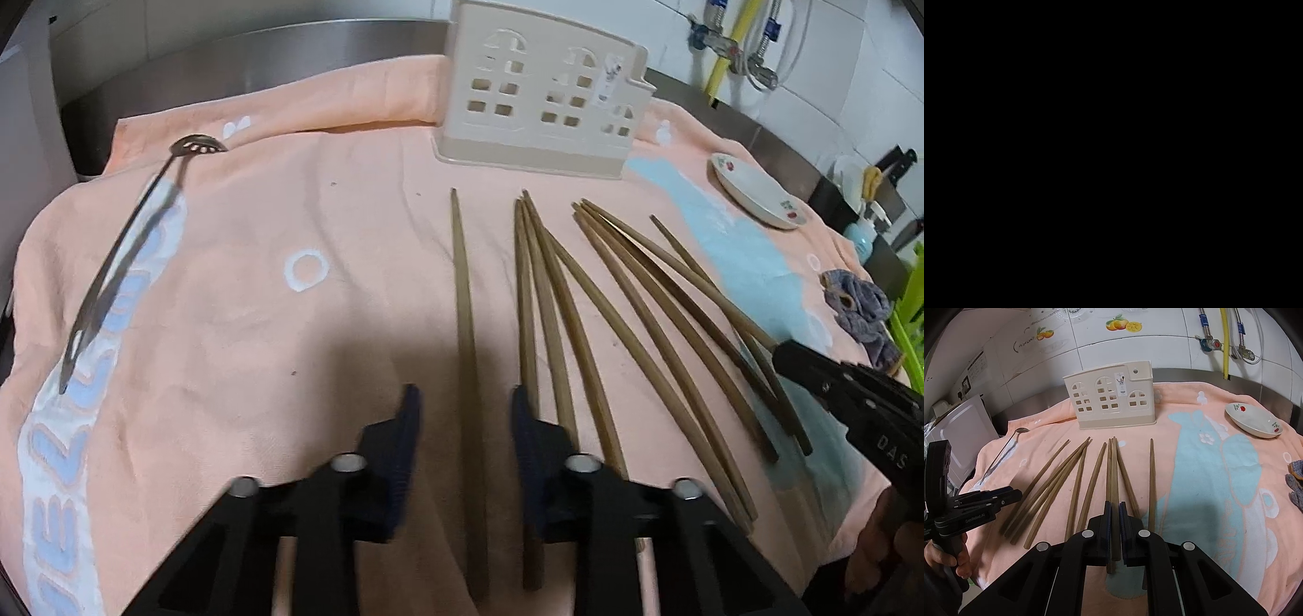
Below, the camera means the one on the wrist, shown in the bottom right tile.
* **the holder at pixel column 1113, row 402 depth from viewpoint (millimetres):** 288
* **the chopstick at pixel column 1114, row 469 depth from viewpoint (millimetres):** 216
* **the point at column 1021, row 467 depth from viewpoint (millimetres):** 276
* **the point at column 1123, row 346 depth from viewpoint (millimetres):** 304
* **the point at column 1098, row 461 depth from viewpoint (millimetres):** 239
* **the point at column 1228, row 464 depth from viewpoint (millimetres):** 179
